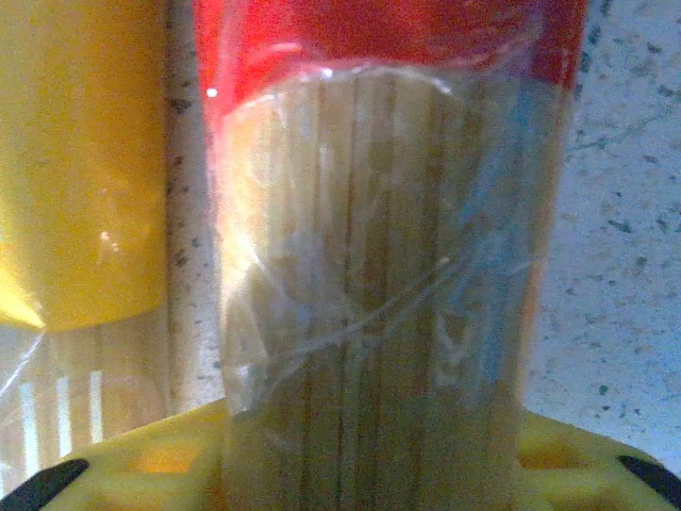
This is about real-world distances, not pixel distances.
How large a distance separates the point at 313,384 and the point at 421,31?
0.159 ft

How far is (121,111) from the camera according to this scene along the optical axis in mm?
71

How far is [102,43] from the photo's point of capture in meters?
0.067

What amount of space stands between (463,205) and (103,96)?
2.39 inches

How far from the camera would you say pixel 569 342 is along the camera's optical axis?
0.304 ft

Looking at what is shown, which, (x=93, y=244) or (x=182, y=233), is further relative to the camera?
(x=182, y=233)

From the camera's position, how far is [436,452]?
0.058 meters

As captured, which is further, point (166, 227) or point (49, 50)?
point (166, 227)

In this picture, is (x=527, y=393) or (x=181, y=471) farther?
(x=527, y=393)

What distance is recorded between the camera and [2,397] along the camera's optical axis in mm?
78

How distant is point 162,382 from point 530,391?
0.282 feet

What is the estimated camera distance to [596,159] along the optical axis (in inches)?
3.30

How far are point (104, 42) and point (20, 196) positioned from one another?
0.029 metres

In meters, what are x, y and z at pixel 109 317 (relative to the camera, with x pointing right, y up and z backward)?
(-0.044, -0.011, -0.079)

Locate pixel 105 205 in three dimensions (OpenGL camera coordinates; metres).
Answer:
(-0.042, 0.010, -0.073)

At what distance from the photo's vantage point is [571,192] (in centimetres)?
8.6

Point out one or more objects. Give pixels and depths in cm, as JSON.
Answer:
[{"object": "red pack", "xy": [371, 265], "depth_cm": 5.5}]

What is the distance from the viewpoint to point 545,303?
91 mm
